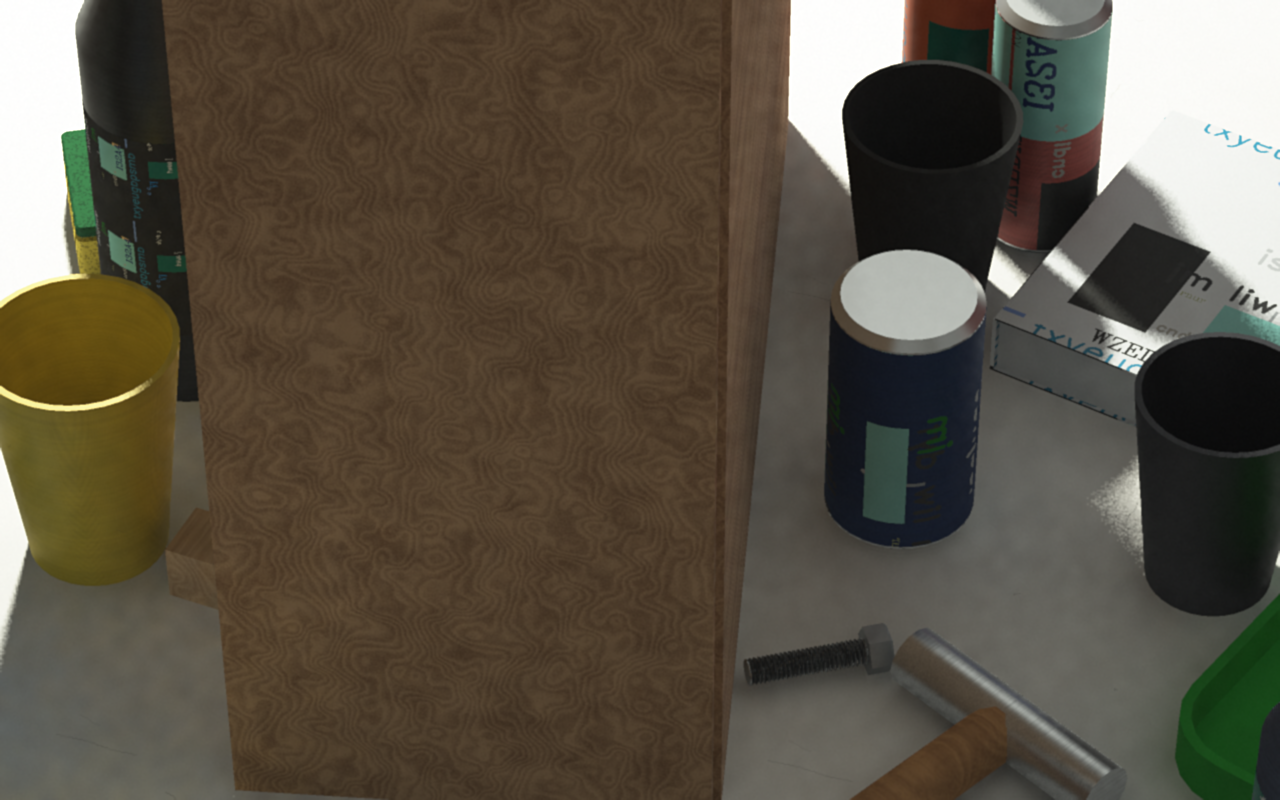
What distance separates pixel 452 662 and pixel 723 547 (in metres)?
0.126

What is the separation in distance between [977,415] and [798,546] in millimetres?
100

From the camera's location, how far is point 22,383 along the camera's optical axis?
1.946m

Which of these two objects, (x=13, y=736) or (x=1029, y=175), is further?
(x=1029, y=175)

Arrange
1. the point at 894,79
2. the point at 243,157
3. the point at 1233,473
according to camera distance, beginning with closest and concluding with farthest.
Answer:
the point at 243,157, the point at 1233,473, the point at 894,79

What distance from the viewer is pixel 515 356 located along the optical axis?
1.693m

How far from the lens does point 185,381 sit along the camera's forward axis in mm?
2036

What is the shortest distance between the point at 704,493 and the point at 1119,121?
1.750ft

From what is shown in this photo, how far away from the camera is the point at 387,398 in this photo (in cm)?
171.3

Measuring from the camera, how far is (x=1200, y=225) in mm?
2086

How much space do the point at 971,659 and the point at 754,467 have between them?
169 millimetres

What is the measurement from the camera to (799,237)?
212.9 centimetres

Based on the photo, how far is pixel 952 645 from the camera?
1.896m

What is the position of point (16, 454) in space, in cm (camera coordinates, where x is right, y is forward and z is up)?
(-26.3, 190.6, -2.3)

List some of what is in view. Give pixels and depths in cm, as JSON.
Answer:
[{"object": "cup", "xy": [1210, 470], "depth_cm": 187.1}]

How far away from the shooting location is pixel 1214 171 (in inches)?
83.26

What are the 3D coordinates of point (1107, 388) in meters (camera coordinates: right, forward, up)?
(0.210, 2.029, 0.005)

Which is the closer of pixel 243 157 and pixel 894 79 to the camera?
pixel 243 157
